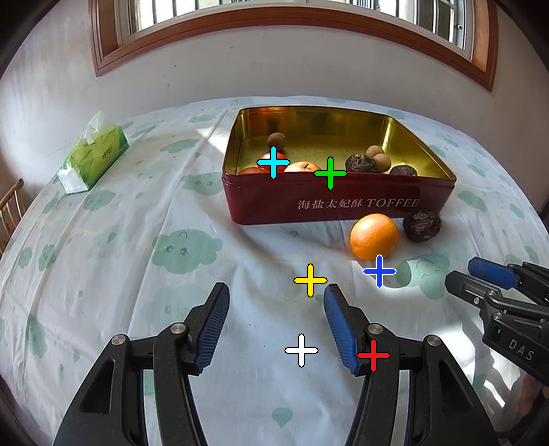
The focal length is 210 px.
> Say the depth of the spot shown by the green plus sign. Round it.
~15 centimetres
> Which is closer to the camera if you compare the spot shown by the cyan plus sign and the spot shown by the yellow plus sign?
The spot shown by the yellow plus sign
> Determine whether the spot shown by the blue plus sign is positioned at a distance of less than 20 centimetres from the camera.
Yes
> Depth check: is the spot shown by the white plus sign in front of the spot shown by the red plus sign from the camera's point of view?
No
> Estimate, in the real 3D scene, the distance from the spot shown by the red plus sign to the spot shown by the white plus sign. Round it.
~7 centimetres
